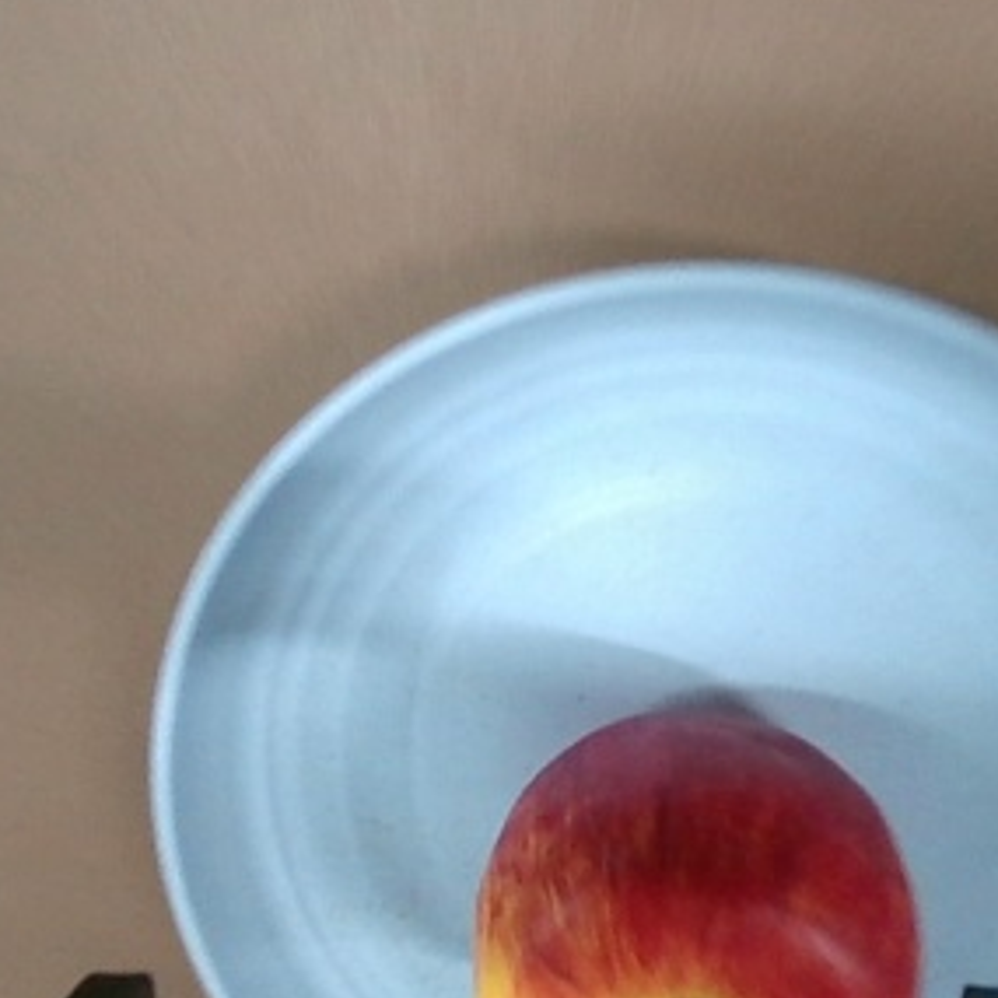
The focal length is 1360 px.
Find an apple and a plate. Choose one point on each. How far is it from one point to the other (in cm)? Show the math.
Apple: pixel (698, 940), depth ≈ 19.6 cm
Plate: pixel (800, 491), depth ≈ 23.2 cm
Gap across the image ≈ 6.9 cm
Depth gap = 23.2 − 19.6 = 3.6 cm
Straight-line distance = √(gap across the image² + depth gap²) = √(6.9² + 3.6²) = 7.8 cm
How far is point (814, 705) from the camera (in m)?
0.246
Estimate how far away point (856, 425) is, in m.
0.225
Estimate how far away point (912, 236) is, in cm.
22.8
